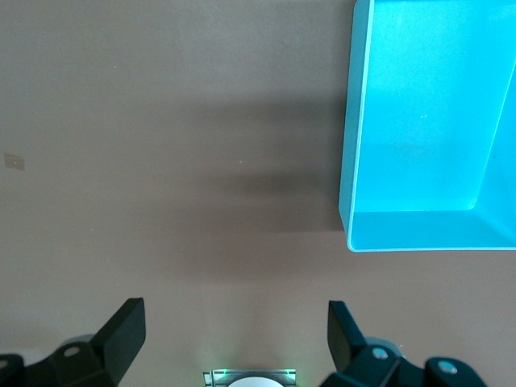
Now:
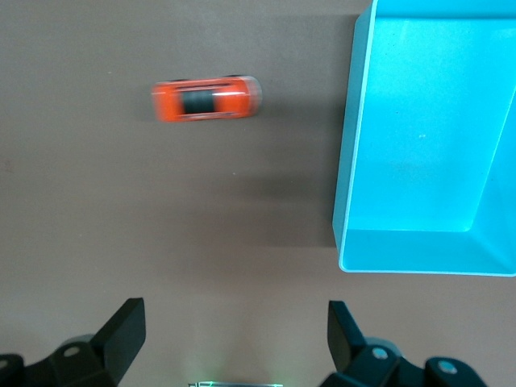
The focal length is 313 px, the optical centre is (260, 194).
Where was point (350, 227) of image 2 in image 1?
[357, 210]
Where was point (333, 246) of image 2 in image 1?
[340, 229]
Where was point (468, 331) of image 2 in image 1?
[476, 309]
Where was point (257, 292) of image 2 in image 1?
[267, 278]
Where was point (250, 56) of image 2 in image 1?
[252, 44]
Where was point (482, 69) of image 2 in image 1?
[481, 47]
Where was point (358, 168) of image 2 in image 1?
[362, 151]
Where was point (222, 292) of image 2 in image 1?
[233, 280]
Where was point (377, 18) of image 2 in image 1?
[376, 1]
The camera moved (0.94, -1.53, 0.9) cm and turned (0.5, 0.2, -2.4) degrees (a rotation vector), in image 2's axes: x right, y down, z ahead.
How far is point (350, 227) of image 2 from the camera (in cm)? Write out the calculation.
Same point in image 1: (357, 210)
Lens distortion: small
With the camera's turn undone = (357, 210) rotated by (-0.5, -0.2, 2.4) degrees = (355, 217)
Disparity in y = 217 - 227 = -10 px
Pixels from centre = 217 - 194 = 23 px
Depth = (focal length * move down - pixels from centre * move ahead) / disparity = (313 * (-1.53) - 23 * 0.9) / (-10) = (-478.89 - 20.7) / (-10) = -499.59 / (-10) = 50.0 cm
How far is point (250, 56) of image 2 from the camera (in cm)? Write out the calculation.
Same point in image 1: (252, 44)
Lens distortion: small
With the camera's turn undone = (252, 44) rotated by (-0.5, -0.2, 2.4) degrees = (257, 47)
Disparity in y = 47 - 56 = -9 px, too small to triangulate
Estimated depth ~ 40.3 cm
